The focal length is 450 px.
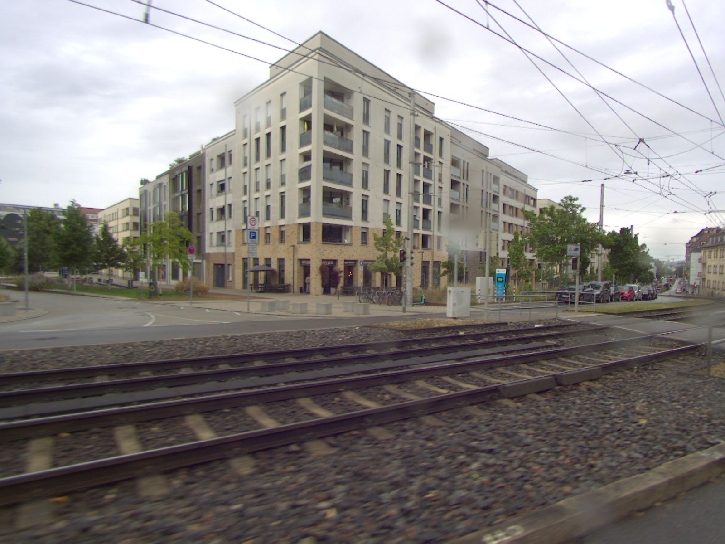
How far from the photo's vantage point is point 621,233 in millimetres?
55929

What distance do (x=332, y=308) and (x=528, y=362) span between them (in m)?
13.5

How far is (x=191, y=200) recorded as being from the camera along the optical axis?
60.5 meters

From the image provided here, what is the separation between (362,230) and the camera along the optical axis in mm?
42673

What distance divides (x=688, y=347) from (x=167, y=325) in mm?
13259

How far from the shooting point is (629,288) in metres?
44.9

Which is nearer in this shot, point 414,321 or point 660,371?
point 660,371

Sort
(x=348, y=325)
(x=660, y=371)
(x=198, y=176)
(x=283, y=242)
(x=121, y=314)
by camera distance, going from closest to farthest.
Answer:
(x=660, y=371) < (x=348, y=325) < (x=121, y=314) < (x=283, y=242) < (x=198, y=176)

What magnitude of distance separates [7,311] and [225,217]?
35961mm

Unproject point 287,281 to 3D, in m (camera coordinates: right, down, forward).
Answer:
(-6.65, 0.84, 39.98)

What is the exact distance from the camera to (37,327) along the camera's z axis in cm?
1279

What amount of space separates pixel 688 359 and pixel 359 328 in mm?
7214

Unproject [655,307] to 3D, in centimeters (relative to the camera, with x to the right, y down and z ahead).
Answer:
(1602, 187, 2388)

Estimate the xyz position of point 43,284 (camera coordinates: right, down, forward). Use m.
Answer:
(-24.44, 0.94, 34.98)

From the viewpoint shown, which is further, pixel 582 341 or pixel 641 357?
pixel 582 341

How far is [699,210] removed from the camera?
979 inches

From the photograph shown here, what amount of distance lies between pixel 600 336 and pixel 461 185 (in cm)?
5068

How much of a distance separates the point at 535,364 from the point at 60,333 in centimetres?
1097

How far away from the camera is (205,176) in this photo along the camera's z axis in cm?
5629

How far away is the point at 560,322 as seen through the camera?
15.0 m

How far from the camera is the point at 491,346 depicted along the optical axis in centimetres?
909

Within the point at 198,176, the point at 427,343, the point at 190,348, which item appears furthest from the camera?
the point at 198,176

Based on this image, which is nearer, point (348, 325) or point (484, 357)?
point (484, 357)
